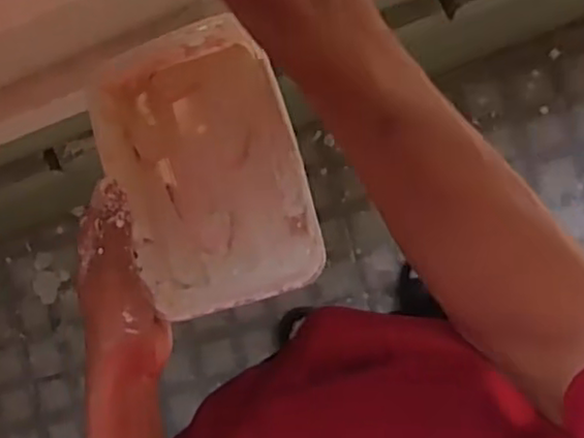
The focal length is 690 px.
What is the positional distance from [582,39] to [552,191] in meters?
0.309

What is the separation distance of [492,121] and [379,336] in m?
1.116

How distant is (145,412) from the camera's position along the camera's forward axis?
0.420 m

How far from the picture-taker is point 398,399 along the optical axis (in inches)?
16.63

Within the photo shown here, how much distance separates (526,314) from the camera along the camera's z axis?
1.155 feet

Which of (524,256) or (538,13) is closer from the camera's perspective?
(524,256)

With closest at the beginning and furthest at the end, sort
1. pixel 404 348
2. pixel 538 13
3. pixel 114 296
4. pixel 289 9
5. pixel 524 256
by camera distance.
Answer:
pixel 289 9
pixel 524 256
pixel 114 296
pixel 404 348
pixel 538 13

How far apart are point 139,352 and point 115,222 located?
0.080 metres

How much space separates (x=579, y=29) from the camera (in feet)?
4.893

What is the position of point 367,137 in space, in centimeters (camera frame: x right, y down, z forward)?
(3.4, -3.7, 33.0)

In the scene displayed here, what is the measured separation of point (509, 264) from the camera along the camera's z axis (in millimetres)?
349

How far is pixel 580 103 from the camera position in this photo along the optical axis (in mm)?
1523

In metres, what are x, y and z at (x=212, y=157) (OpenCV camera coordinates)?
(-0.052, -0.040, 0.450)

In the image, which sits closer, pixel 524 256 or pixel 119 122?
pixel 524 256

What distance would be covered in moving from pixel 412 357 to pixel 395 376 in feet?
0.086

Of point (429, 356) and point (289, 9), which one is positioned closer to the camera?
point (289, 9)

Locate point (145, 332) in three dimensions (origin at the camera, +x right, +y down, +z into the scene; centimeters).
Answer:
(-8.9, 6.8, 40.9)

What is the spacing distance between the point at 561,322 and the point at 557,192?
49.38 inches

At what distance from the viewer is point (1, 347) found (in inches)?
61.04

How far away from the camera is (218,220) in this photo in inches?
17.66

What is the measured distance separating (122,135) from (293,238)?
5.11 inches

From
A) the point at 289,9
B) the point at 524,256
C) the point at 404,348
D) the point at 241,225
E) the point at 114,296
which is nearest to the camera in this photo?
the point at 289,9

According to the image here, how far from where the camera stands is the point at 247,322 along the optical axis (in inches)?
59.91
